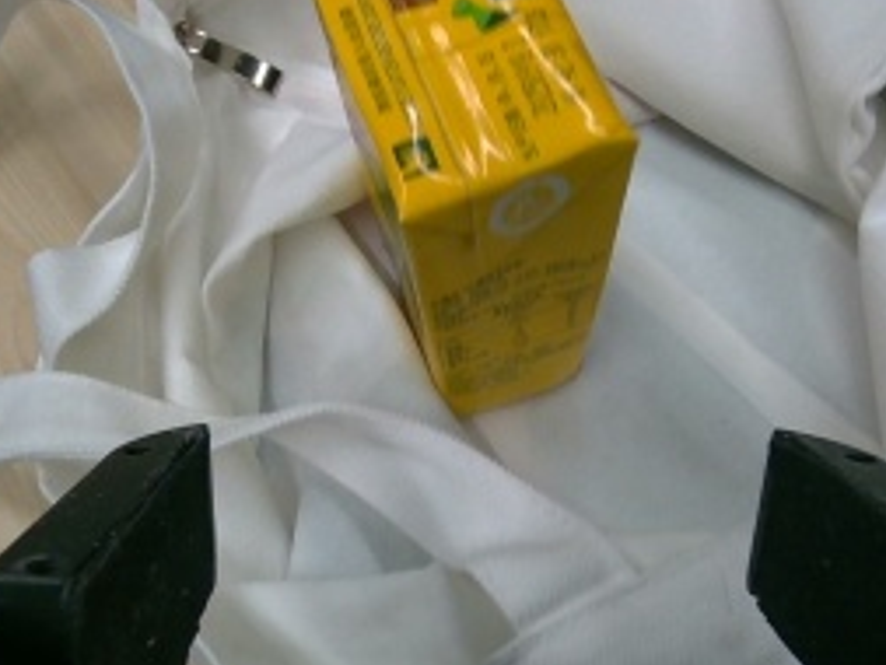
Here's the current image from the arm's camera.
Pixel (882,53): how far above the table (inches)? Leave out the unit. 2.3
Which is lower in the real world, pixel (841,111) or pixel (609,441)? pixel (609,441)
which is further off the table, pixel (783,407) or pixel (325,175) pixel (325,175)
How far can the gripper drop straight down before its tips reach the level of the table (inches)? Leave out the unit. 3.8
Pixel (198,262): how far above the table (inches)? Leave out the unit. 1.3
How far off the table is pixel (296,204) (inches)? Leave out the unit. 1.5
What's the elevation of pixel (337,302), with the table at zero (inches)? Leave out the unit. 0.7
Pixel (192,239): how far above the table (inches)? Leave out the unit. 1.4
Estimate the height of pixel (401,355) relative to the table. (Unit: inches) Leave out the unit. 0.9
